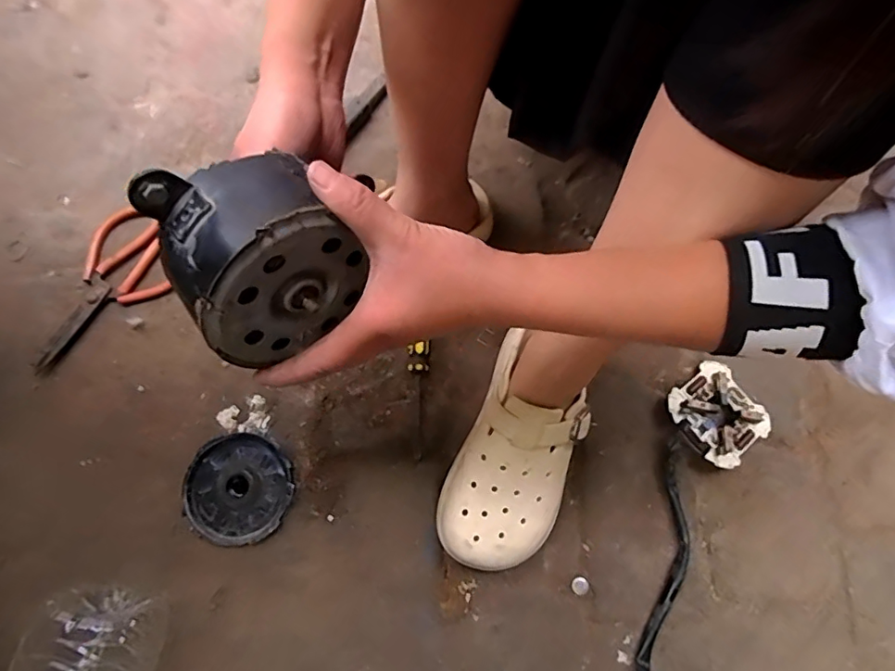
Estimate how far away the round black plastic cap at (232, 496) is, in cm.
50.4
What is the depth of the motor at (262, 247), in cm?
29.2
